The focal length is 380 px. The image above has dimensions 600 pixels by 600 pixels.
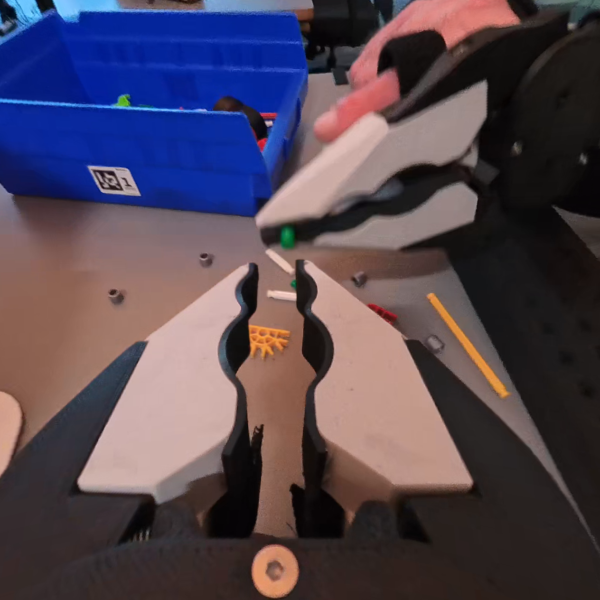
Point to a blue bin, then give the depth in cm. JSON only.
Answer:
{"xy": [128, 156], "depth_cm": 31.3}

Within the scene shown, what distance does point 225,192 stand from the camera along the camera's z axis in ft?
1.09

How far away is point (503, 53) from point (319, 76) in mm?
457

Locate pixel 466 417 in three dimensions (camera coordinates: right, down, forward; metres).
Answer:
(0.032, 0.023, 0.076)

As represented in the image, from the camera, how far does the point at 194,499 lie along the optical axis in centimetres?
6.7

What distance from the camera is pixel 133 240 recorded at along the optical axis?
0.34 metres

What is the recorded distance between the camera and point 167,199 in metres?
0.35

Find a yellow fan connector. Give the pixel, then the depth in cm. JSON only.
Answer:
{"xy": [268, 341], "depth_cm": 26.8}

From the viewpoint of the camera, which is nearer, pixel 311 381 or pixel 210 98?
pixel 311 381

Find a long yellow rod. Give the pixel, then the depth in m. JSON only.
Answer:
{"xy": [466, 343], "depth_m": 0.264}

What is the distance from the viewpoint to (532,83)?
0.498 feet

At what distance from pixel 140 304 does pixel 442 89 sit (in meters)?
0.24

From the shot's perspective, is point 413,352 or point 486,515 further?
point 413,352

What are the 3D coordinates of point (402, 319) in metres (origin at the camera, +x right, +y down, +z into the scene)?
(0.073, 0.015, 0.284)

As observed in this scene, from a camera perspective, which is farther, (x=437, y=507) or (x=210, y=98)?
(x=210, y=98)

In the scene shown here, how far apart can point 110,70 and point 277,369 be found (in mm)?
434

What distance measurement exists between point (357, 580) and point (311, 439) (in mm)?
26

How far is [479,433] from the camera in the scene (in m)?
0.07

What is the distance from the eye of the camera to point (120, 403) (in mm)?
75

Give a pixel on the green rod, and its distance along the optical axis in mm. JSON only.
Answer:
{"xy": [285, 235], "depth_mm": 167}

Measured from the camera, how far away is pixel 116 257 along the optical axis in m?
0.32
